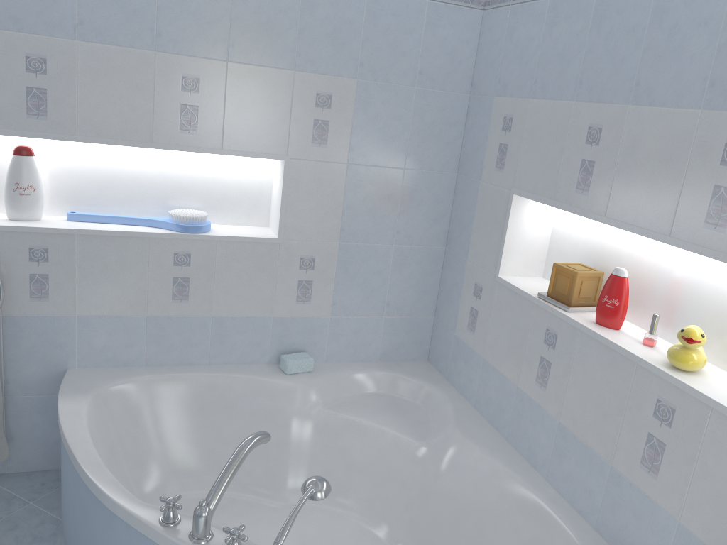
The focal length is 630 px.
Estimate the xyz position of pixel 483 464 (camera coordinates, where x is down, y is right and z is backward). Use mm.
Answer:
(672, 421, -2204)

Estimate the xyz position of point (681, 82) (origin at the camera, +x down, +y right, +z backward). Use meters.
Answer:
(-0.49, 0.81, -1.61)

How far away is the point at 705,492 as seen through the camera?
59.5 inches

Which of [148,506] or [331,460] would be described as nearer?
[148,506]

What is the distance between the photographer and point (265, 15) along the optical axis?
7.60ft

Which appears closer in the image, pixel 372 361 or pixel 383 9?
pixel 383 9

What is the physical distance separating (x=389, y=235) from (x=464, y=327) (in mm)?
506

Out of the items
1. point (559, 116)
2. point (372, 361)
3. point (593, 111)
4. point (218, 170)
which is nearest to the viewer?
point (593, 111)

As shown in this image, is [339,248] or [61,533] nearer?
[61,533]

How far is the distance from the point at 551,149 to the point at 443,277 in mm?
888

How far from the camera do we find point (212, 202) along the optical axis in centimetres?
264

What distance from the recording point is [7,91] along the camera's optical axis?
213 cm

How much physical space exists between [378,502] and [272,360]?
29.0 inches

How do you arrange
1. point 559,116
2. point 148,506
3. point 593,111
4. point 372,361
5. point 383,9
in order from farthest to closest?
point 372,361
point 383,9
point 559,116
point 593,111
point 148,506

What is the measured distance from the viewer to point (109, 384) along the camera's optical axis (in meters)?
2.39

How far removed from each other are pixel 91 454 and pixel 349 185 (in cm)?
138

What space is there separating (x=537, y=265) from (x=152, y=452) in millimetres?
1661

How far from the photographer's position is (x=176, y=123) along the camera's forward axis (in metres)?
2.33

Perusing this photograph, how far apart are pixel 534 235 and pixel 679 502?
1.10 meters

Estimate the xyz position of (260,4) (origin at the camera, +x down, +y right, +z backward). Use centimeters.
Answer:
(-98, -38, -230)

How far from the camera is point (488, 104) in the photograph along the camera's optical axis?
252 centimetres

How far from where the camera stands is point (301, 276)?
265 cm

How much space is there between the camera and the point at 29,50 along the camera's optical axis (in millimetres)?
2115
